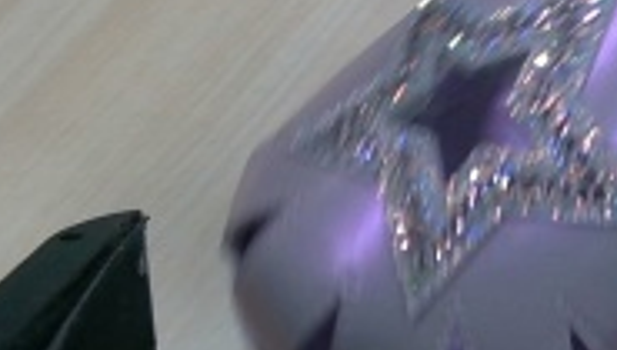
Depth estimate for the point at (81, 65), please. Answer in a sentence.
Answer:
In this image, the depth of the point at (81, 65) is roughly 17.4cm.
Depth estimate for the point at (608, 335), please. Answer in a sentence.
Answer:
In this image, the depth of the point at (608, 335) is roughly 11.1cm.
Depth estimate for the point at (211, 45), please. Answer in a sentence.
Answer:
In this image, the depth of the point at (211, 45) is roughly 16.9cm.
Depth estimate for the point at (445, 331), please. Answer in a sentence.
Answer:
In this image, the depth of the point at (445, 331) is roughly 11.3cm.
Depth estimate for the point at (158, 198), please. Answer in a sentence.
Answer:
In this image, the depth of the point at (158, 198) is roughly 15.6cm.
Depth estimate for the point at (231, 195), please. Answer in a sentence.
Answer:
In this image, the depth of the point at (231, 195) is roughly 15.2cm.
